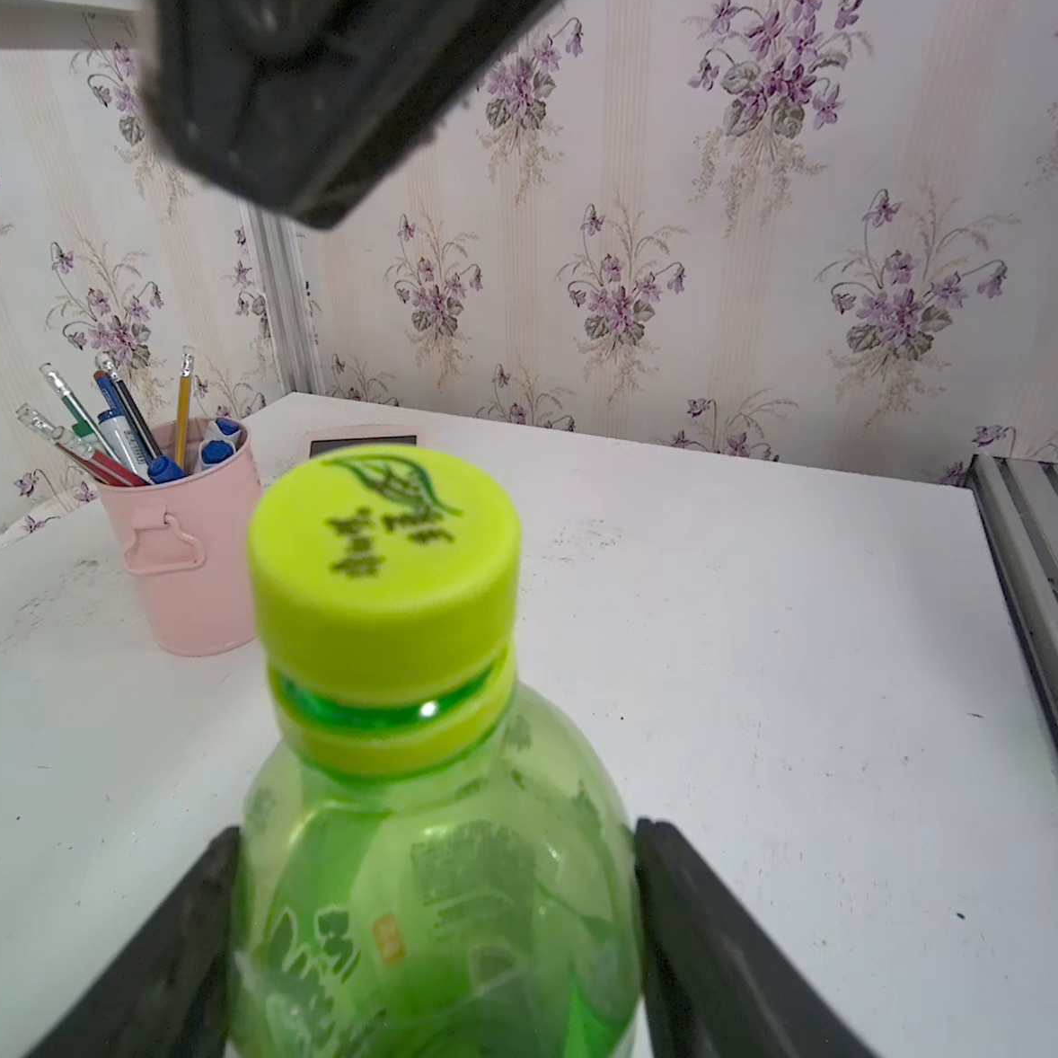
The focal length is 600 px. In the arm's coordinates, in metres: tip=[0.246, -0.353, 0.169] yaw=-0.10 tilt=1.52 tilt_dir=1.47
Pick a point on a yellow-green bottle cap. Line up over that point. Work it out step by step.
Yellow-green bottle cap: pixel (383, 559)
Spot straight below the gripper: (452, 853)
Error right in the image: about -0.005 m
Error up in the image: about -0.004 m
Image right, in the arm's axes = (cos(yaw), sin(yaw)) = (cos(-0.10), sin(-0.10)) = (0.995, -0.100)
Image up, in the arm's axes = (-sin(yaw), cos(yaw)) = (0.100, 0.995)
Move = error right * image right + error up * image up = -0.005 * (0.995, -0.100) + (-0.004) * (0.100, 0.995) = (-0.005, -0.003) m
Target = tip + move = (0.246, -0.353) + (-0.005, -0.003) = (0.241, -0.356) m
Distance to move = sqrt((-0.005)^2 + (-0.003)^2) = 0.006 m
Already lined up (within 0.02 m)? 0.006 < 0.02, so yes
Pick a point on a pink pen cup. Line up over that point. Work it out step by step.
Pink pen cup: pixel (183, 541)
Spot straight below the gripper: (452, 853)
Error right in the image: about -0.158 m
Error up in the image: about 0.233 m
Image right, in the arm's axes = (cos(yaw), sin(yaw)) = (cos(-0.10), sin(-0.10)) = (0.995, -0.100)
Image up, in the arm's axes = (-sin(yaw), cos(yaw)) = (0.100, 0.995)
Move = error right * image right + error up * image up = -0.158 * (0.995, -0.100) + 0.233 * (0.100, 0.995) = (-0.134, 0.248) m
Target = tip + move = (0.246, -0.353) + (-0.134, 0.248) = (0.112, -0.105) m
Distance to move = sqrt((-0.134)^2 + 0.248^2) = 0.282 m
Already lined up (within 0.02 m)? 0.282 >= 0.02, so no
